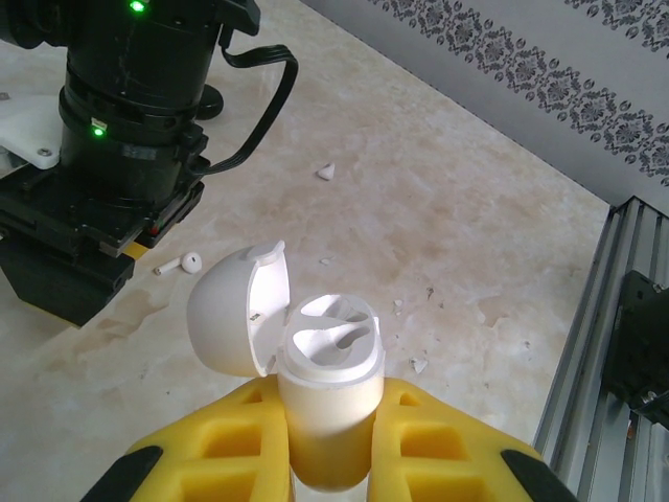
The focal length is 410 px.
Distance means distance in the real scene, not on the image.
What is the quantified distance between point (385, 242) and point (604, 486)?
0.259m

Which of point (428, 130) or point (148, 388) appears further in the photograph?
point (428, 130)

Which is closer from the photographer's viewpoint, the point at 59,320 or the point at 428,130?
the point at 59,320

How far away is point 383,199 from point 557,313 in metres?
0.212

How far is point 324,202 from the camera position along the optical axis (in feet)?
1.352

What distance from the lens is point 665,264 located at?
54.2 cm

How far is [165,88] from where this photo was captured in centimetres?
17.3

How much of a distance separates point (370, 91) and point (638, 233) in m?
0.429

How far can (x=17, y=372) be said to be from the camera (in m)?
0.236

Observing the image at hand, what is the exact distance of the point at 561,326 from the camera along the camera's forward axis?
403mm

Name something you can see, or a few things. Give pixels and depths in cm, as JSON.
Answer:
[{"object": "white charging case", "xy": [326, 361], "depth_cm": 7.9}, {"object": "small white fragment", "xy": [326, 173], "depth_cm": 43.5}]

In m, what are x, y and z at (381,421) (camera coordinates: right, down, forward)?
(0.009, 0.029, 0.070)

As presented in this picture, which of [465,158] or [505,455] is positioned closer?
[505,455]

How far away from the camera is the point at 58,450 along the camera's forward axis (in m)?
0.219

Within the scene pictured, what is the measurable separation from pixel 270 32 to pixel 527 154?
0.431m

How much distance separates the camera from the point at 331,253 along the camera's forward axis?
371mm

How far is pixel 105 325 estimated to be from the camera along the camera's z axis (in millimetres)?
269

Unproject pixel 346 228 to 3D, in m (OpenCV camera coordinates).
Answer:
(0.018, -0.025, 0.397)
